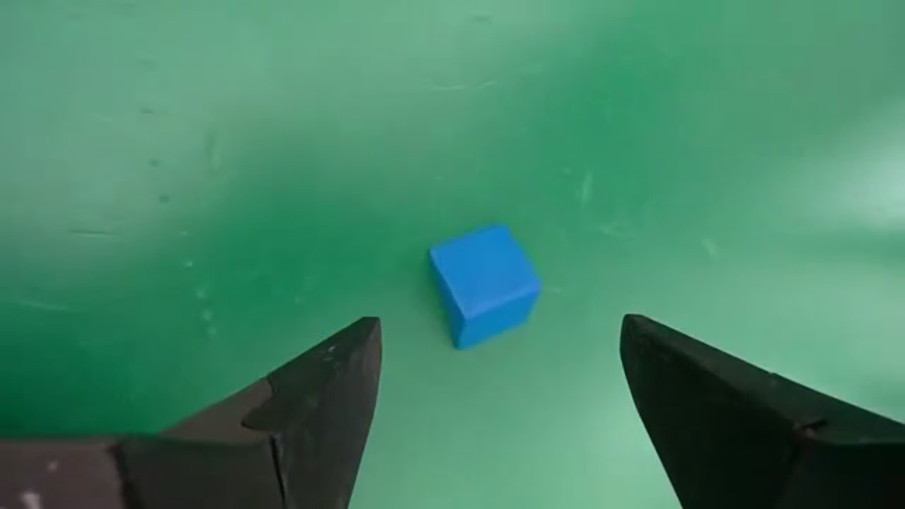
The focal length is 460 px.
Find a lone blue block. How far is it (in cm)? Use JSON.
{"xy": [482, 284], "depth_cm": 15.2}
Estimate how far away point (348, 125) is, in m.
0.144
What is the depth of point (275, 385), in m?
0.069
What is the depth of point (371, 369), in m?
0.094
